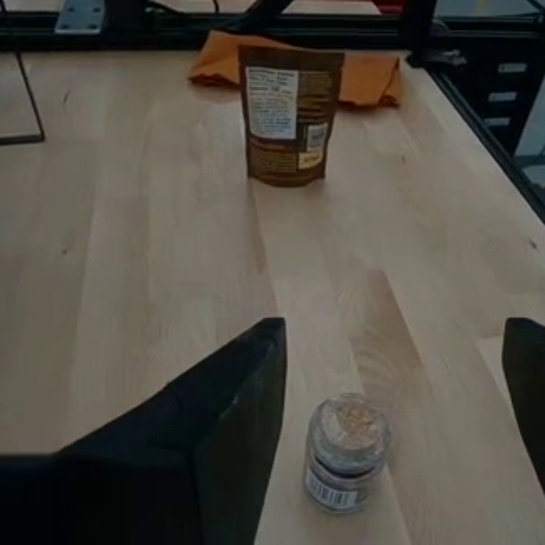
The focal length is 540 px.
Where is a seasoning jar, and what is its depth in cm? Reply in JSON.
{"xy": [350, 435], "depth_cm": 25.3}
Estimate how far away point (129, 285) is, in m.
0.381
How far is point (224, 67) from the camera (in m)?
0.611
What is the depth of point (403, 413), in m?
0.330
